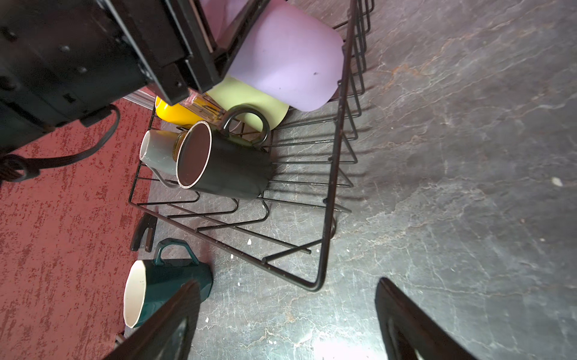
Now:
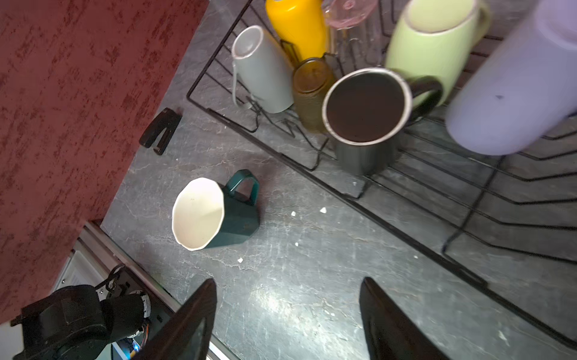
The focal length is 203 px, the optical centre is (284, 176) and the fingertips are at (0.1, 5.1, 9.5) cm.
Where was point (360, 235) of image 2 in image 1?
[276, 251]
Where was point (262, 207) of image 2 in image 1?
[212, 262]
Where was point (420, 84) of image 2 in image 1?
[229, 114]
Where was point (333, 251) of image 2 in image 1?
[262, 277]
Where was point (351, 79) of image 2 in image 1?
[188, 137]
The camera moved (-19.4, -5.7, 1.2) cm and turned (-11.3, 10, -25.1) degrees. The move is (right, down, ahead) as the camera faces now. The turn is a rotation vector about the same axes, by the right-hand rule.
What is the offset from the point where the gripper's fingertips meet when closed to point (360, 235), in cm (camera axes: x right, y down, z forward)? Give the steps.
Match in image 1: (276, 251)
Lens distortion: small
Corrected for the turn = (276, 251) rotated by (11.3, -10, 25.1) degrees = (220, 193)
Parallax in x = 220 − 360 = -140 px
Pixels from centre = 220 − 284 = -64 px
Depth = (focal length × move right − pixels from centre × move ahead) / parallax = (203 × (-19.4) − (-64) × 1.2) / (-140) = (-3938.2 − (-76.8)) / (-140) = -3861.4 / (-140) = 27.6 cm
Right of the camera ≈ 10.3 cm
Down from the camera ≈ 7.5 cm
From the fingertips = (right, down, depth) − fingertips = (10.3, 7.5, 27.6) − (0.1, 5.1, 9.5) = (10.2, 2.4, 18.1) cm
Is that point where the fingertips would close? no
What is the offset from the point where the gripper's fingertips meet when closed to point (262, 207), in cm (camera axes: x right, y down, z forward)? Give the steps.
Match in image 1: (212, 262)
Lens distortion: small
Corrected for the turn = (212, 262) rotated by (11.3, -10, 25.1) degrees = (151, 177)
Parallax in x = 151 − 262 = -111 px
Pixels from centre = 151 − 284 = -133 px
Depth = (focal length × move right − pixels from centre × move ahead) / parallax = (203 × (-19.4) − (-133) × 1.2) / (-111) = (-3938.2 − (-159.6)) / (-111) = -3778.6 / (-111) = 34.0 cm
Right of the camera ≈ -3.7 cm
Down from the camera ≈ 4.9 cm
From the fingertips = (right, down, depth) − fingertips = (-3.7, 4.9, 34.0) − (0.1, 5.1, 9.5) = (-3.8, -0.2, 24.5) cm
Is that point where the fingertips would close? no
